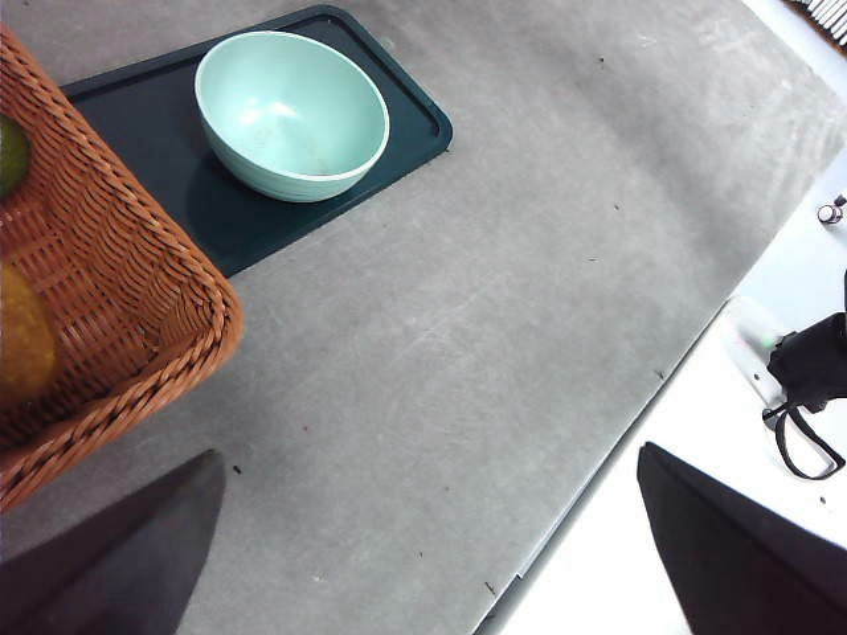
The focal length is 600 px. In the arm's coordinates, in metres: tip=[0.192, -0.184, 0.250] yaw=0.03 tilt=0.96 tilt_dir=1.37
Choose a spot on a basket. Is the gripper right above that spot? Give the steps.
Basket: at (107, 304)
Spot straight below the gripper: (296, 604)
Gap right in the picture: about -0.124 m
Gap up in the picture: about 0.145 m
Picture right, in the arm's axes = (cos(yaw), sin(yaw)) = (cos(0.03), sin(0.03)) = (1.000, 0.030)
Picture up, in the arm's axes = (-sin(yaw), cos(yaw)) = (-0.030, 1.000)
Move = gap right * picture right + gap up * picture up = -0.124 * (1.000, 0.030) + 0.145 * (-0.030, 1.000) = (-0.128, 0.141) m
New position = tip + move = (0.192, -0.184) + (-0.128, 0.141) = (0.064, -0.043) m
Length of the move = sqrt((-0.128)^2 + 0.141^2) = 0.190 m
Lined up (within 0.02 m)? 0.190 >= 0.02, so no
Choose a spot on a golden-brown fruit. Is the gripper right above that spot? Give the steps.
Golden-brown fruit: at (20, 349)
Spot straight below the gripper: (296, 604)
Gap right in the picture: about -0.140 m
Gap up in the picture: about 0.091 m
Picture right, in the arm's axes = (cos(yaw), sin(yaw)) = (cos(0.03), sin(0.03)) = (1.000, 0.030)
Picture up, in the arm's axes = (-sin(yaw), cos(yaw)) = (-0.030, 1.000)
Move = gap right * picture right + gap up * picture up = -0.140 * (1.000, 0.030) + 0.091 * (-0.030, 1.000) = (-0.143, 0.087) m
New position = tip + move = (0.192, -0.184) + (-0.143, 0.087) = (0.049, -0.097) m
Length of the move = sqrt((-0.143)^2 + 0.087^2) = 0.167 m
Lined up (within 0.02 m)? 0.167 >= 0.02, so no
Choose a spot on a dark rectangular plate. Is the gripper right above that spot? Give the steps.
Dark rectangular plate: at (399, 132)
Spot straight below the gripper: (296, 604)
Gap right in the picture: about 0.037 m
Gap up in the picture: about 0.342 m
Picture right, in the arm's axes = (cos(yaw), sin(yaw)) = (cos(0.03), sin(0.03)) = (1.000, 0.030)
Picture up, in the arm's axes = (-sin(yaw), cos(yaw)) = (-0.030, 1.000)
Move = gap right * picture right + gap up * picture up = 0.037 * (1.000, 0.030) + 0.342 * (-0.030, 1.000) = (0.027, 0.343) m
New position = tip + move = (0.192, -0.184) + (0.027, 0.343) = (0.219, 0.159) m
Length of the move = sqrt(0.027^2 + 0.343^2) = 0.344 m
Lined up (within 0.02 m)? 0.344 >= 0.02, so no
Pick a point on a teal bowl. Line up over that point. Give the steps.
Teal bowl: at (293, 111)
Spot straight below the gripper: (296, 604)
Gap right in the picture: about -0.044 m
Gap up in the picture: about 0.317 m
Picture right, in the arm's axes = (cos(yaw), sin(yaw)) = (cos(0.03), sin(0.03)) = (1.000, 0.030)
Picture up, in the arm's axes = (-sin(yaw), cos(yaw)) = (-0.030, 1.000)
Move = gap right * picture right + gap up * picture up = -0.044 * (1.000, 0.030) + 0.317 * (-0.030, 1.000) = (-0.054, 0.316) m
New position = tip + move = (0.192, -0.184) + (-0.054, 0.316) = (0.138, 0.132) m
Length of the move = sqrt((-0.054)^2 + 0.316^2) = 0.321 m
Lined up to begin with (within 0.02 m)? 0.321 >= 0.02, so no
